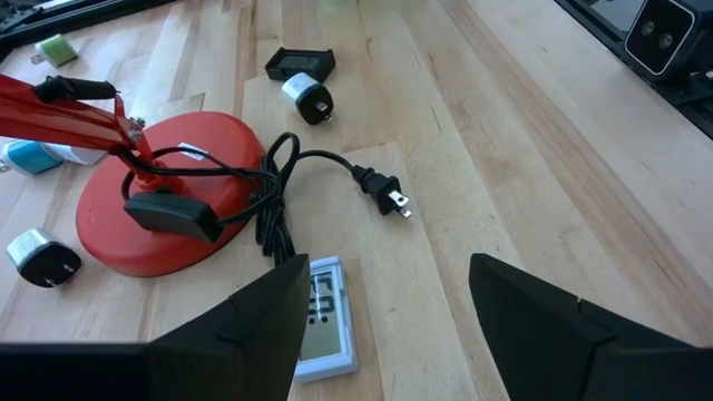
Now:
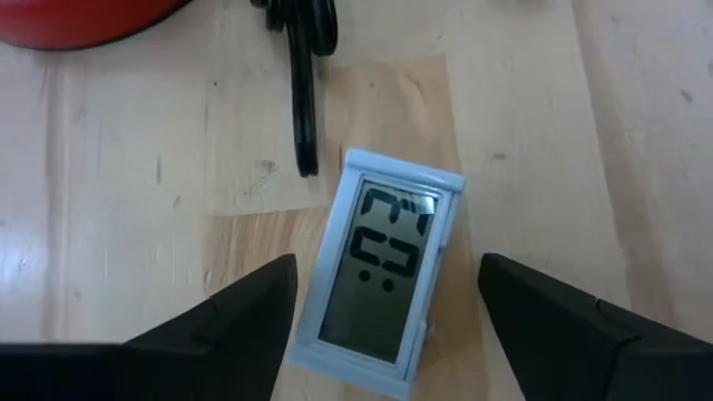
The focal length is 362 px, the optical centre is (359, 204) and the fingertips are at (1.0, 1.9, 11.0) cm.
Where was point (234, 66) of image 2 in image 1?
[248, 275]
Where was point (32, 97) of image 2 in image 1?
[136, 302]
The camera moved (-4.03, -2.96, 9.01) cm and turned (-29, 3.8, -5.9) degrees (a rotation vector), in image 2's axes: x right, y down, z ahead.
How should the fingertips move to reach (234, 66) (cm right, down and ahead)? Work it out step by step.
Same point in image 1: (248, 275)
Lens distortion: small
Corrected for the turn = (248, 275) rotated by (29, -3.8, 5.9) degrees = (218, 72)
Parallax in x = 218 - 234 = -16 px
Pixels from centre = 218 - 359 = -141 px
Depth = (focal length * move right - pixels from centre * move ahead) / parallax = (362 * (-4.03) - (-141) * 9.01) / (-16) = (-1458.86 - (-1270.41)) / (-16) = -188.45 / (-16) = 11.8 cm
Right of the camera = (x - centre x) * depth / focal length = (234 - 359) * 11.8 / 362 = -4.1 cm
Down from the camera = (y - centre y) * depth / focal length = (66 - 204) * 11.8 / 362 = -4.5 cm
From the fingertips = (right, down, depth) - fingertips = (-4.1, -4.5, 11.8) - (1.0, 1.9, 11.0) = (-5.1, -6.4, 0.8) cm
Would closing now pinch that exact spot? no
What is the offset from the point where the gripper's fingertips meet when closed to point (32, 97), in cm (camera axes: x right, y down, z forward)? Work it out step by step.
Same point in image 1: (136, 302)
Lens distortion: small
Corrected for the turn = (136, 302) rotated by (29, -3.8, 5.9) degrees = (99, 89)
Parallax in x = 99 - 32 = 67 px
Pixels from centre = 99 - 359 = -260 px
Depth = (focal length * move right - pixels from centre * move ahead) / parallax = (362 * (-4.03) - (-260) * 9.01) / 67 = (-1458.86 - (-2342.6)) / 67 = 883.74 / 67 = 13.2 cm
Right of the camera ≈ -12.1 cm
Down from the camera ≈ -3.9 cm
From the fingertips = (right, down, depth) - fingertips = (-12.1, -3.9, 13.2) - (1.0, 1.9, 11.0) = (-13.1, -5.8, 2.2) cm
Would closing now pinch that exact spot? no
